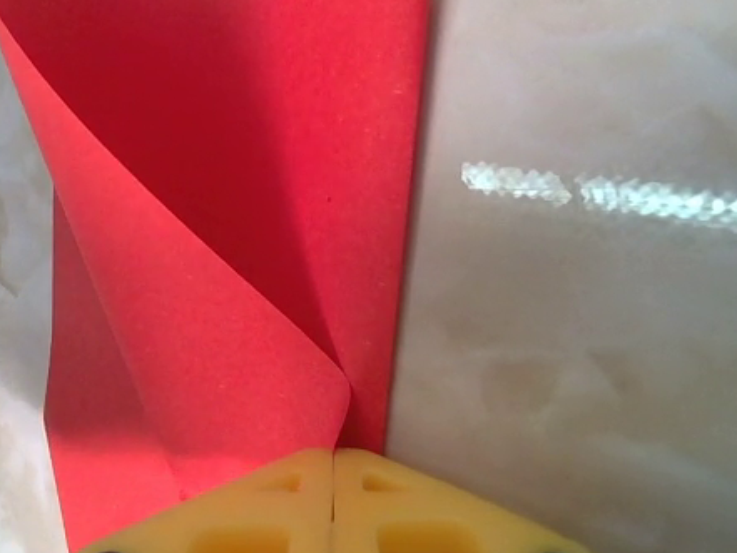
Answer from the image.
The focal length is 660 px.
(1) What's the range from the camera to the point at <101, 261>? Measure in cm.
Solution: 12cm
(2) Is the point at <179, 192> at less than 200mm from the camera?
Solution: yes
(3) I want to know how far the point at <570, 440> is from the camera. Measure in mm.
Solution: 76mm
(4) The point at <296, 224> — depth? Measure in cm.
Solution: 9cm
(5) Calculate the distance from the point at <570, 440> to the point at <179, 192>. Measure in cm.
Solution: 7cm
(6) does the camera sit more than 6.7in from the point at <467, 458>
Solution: no
